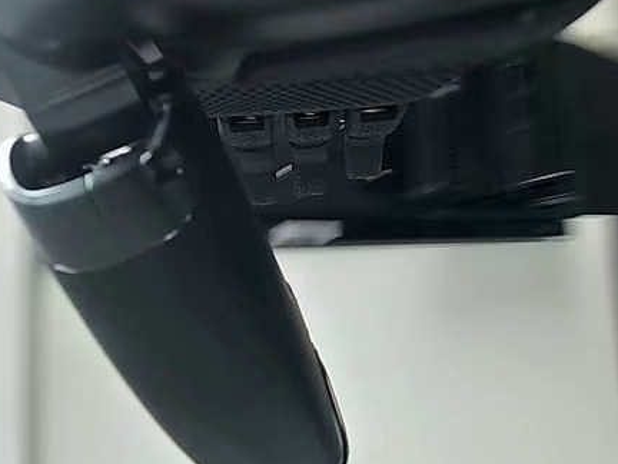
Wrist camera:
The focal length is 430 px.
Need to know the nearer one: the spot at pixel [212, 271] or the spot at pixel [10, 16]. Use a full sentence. When the spot at pixel [212, 271] and the spot at pixel [10, 16] are compared by distance to the camera, the closer is the spot at pixel [10, 16].
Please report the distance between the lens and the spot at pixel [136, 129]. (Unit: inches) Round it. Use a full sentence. The estimated depth of the spot at pixel [136, 129] from the camera is 2 inches.
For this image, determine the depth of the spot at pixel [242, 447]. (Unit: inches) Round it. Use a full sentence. As far as I can tell, the spot at pixel [242, 447] is 3 inches from the camera.
